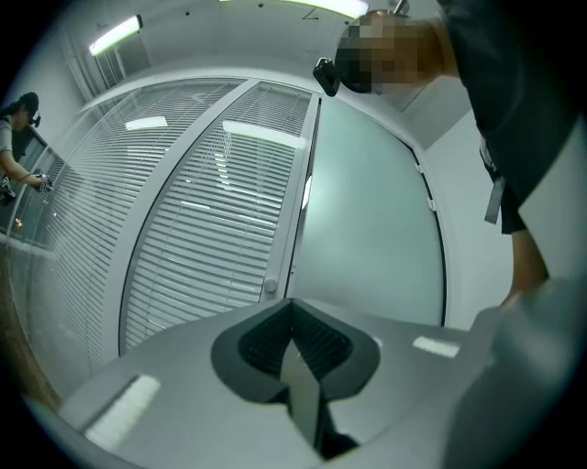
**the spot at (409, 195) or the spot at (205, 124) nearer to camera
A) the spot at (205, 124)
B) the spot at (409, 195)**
A

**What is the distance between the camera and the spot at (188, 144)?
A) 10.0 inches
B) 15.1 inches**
B

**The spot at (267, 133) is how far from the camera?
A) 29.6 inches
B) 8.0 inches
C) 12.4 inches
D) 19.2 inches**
D

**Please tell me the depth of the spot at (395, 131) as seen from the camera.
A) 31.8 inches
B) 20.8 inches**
A

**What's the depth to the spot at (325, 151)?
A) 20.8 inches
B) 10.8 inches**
A

